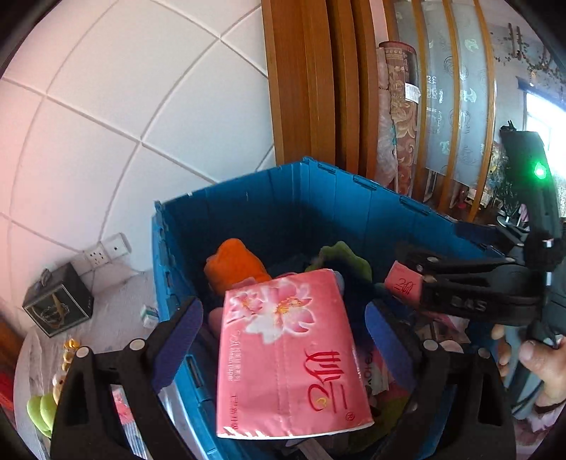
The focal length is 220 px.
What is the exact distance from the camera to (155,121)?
0.489 metres

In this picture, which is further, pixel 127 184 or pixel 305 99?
pixel 305 99

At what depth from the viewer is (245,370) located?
0.353 ft

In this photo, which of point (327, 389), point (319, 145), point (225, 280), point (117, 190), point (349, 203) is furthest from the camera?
point (319, 145)

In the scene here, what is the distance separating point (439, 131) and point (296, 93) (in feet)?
2.980

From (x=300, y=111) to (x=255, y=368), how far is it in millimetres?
705

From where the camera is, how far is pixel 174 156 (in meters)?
0.574

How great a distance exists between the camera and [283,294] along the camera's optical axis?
0.479ft

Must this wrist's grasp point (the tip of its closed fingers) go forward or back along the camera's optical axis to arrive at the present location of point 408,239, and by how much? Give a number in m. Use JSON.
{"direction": "forward", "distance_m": 0.208}

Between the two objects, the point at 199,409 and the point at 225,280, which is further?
the point at 225,280

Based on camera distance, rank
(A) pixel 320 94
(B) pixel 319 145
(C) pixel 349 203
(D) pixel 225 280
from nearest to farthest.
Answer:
(D) pixel 225 280, (C) pixel 349 203, (A) pixel 320 94, (B) pixel 319 145

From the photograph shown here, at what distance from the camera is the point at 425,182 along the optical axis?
113.2 cm

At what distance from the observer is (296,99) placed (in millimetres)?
587

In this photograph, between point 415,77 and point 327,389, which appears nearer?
point 327,389

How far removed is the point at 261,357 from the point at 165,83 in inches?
27.37

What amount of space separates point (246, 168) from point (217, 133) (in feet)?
0.557

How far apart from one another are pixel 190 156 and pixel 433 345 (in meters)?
0.709

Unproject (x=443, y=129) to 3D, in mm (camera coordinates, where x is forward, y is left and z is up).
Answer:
(848, -896, 610)

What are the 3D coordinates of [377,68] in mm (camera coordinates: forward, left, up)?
(673, -426, 756)

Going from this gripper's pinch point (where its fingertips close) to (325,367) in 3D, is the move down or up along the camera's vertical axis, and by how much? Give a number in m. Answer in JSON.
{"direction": "down", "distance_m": 0.034}

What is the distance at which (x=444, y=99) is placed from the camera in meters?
0.748

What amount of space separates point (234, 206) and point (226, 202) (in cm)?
2.3

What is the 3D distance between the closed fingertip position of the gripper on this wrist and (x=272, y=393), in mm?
59

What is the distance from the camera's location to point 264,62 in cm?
56.0

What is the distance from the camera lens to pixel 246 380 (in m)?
0.103

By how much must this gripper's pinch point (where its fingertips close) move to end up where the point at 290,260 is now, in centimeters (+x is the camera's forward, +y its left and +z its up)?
(53.1, -2.7, -3.1)

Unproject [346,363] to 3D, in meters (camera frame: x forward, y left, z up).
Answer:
(0.102, -0.036, -0.068)
